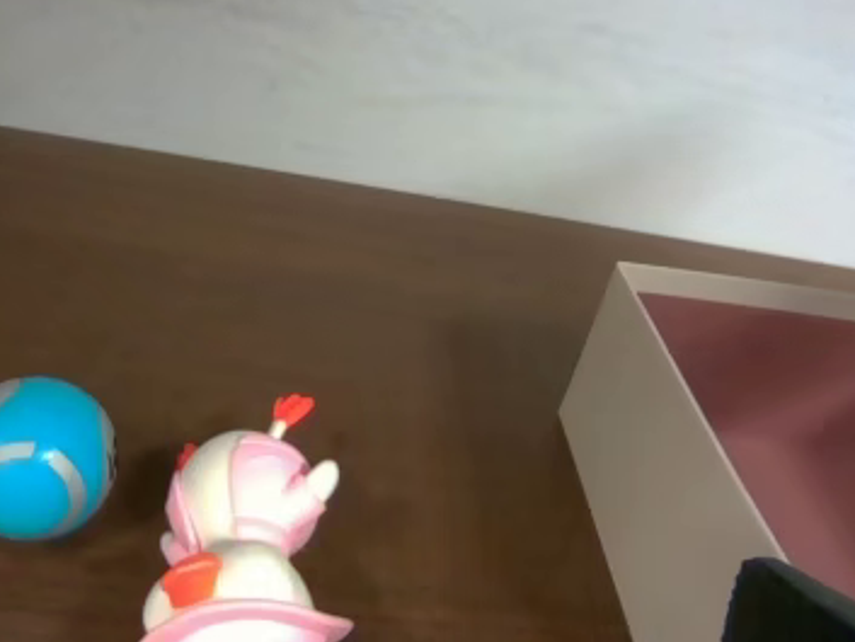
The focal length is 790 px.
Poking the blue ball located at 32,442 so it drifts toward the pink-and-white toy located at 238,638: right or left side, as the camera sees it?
left
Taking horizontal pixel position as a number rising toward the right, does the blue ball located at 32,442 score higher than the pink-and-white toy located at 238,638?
no
